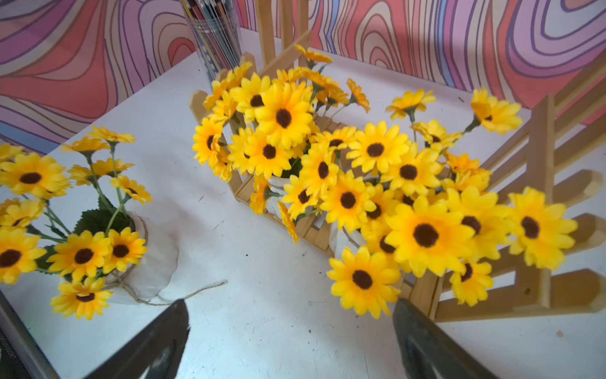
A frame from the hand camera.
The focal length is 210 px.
The camera sees pixel (168,88) at a depth of 49.7 centimeters.
The depth at pixel (382,188) is 14.3 centimeters.
Ranking pixel (434,132) and pixel (82,88) by depth, the farther comes out as pixel (82,88).
